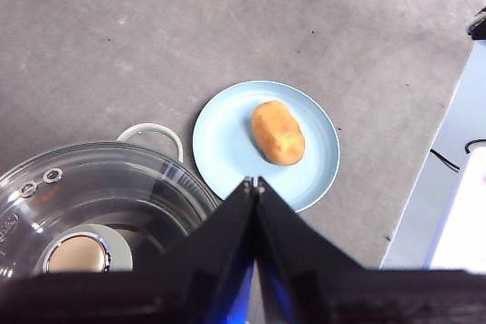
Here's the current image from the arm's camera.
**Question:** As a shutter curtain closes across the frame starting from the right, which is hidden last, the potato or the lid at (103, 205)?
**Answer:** the lid

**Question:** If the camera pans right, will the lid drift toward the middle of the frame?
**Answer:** no

